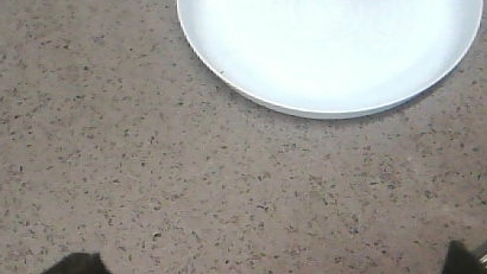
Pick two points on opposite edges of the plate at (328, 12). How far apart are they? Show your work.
Real span ≈ 18.0 cm
Opposite edges: (178, 12), (481, 12)
Span in pixels = 481 - 178 = 303 px
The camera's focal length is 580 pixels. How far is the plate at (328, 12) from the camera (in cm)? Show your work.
Depth = focal length × real span / span in pixels = 580 × 18.0 / 303 = 34.5 cm
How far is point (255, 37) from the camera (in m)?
0.356
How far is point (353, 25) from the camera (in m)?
0.359
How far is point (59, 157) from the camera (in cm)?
32.3
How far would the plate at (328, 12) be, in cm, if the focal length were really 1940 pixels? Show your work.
Depth = focal length × real span / span in pixels = 1940 × 18.0 / 303 = 115.2 cm
